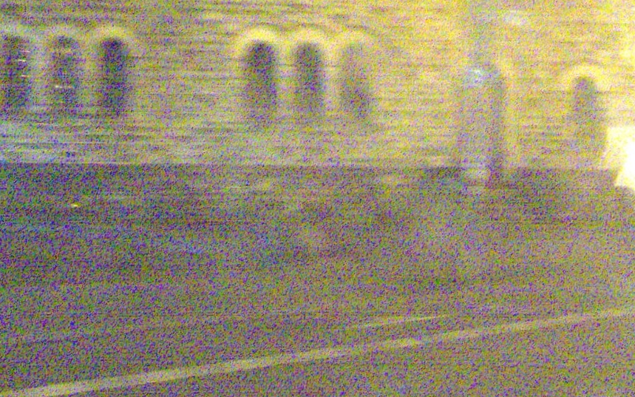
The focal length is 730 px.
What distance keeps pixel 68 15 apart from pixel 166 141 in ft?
10.9

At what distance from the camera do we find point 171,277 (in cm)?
869

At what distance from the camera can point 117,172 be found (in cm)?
1535

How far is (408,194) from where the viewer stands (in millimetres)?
14566

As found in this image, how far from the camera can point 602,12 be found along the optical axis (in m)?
17.7

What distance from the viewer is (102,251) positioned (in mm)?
10226

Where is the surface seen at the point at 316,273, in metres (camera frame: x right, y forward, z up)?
(-0.02, 9.41, -0.91)

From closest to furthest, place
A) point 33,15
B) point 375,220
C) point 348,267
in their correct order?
point 348,267 < point 375,220 < point 33,15

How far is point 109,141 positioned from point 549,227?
946 centimetres

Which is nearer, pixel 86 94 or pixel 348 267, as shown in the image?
pixel 348 267

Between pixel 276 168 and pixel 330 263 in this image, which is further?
pixel 276 168

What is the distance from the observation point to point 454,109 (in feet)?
58.4

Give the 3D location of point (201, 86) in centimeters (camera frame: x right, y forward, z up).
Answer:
(-254, 1560, 235)

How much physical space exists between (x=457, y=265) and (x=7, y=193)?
10011 millimetres

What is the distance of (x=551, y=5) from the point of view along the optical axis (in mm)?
17538

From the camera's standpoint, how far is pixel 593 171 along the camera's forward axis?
17850mm

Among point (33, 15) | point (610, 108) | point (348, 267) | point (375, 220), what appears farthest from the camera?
point (610, 108)

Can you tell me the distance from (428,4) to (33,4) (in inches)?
338

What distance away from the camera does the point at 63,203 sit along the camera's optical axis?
15.3 metres

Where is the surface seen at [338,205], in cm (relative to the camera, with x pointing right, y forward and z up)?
(41, 1427, -11)

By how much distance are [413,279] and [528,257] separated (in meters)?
2.56

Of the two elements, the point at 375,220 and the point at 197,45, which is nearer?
the point at 375,220

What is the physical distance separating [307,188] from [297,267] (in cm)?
635
